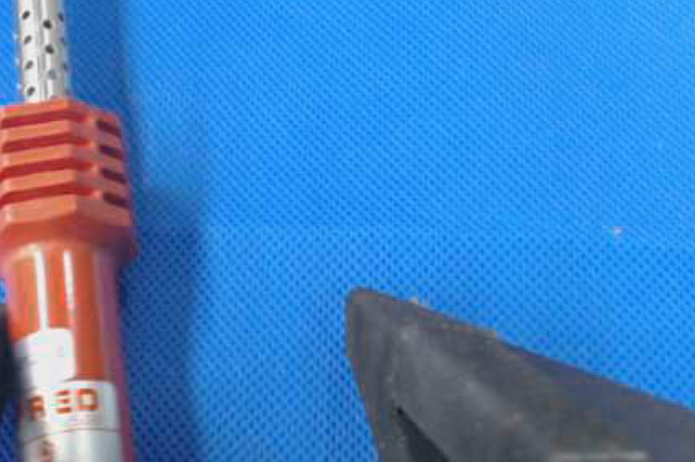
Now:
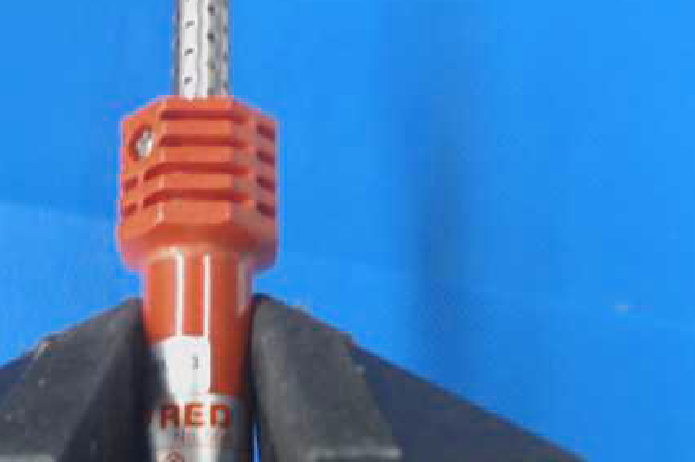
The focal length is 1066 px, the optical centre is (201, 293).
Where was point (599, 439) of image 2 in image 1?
[635, 324]
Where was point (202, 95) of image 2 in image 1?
moved
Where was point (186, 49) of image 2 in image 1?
moved
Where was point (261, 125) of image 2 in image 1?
moved
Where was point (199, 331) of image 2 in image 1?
moved
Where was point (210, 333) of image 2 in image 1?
moved
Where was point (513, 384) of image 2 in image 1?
[502, 262]
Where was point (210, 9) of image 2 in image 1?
moved
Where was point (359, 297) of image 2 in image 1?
[275, 175]
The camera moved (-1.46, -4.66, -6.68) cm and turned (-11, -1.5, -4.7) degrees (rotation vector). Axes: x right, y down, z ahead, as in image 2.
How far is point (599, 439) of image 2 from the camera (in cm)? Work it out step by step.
Same point in image 1: (635, 324)
Lens distortion: small
Corrected for the turn = (635, 324) rotated by (11, 1.5, 4.7) degrees = (677, 155)
Parallax in y = 155 - 439 = -284 px
Pixels from centre = 155 - 293 = -138 px
Depth = (focal length · move down - pixels from centre · move ahead) / parallax = (1066 · (-4.66) - (-138) · (-6.68)) / (-284) = (-4967.56 - 921.84) / (-284) = -5889.4 / (-284) = 20.7 cm
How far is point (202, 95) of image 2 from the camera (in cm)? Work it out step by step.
Same point in image 1: it moved, so can't triangulate
Estimated depth ≈ 15.5 cm
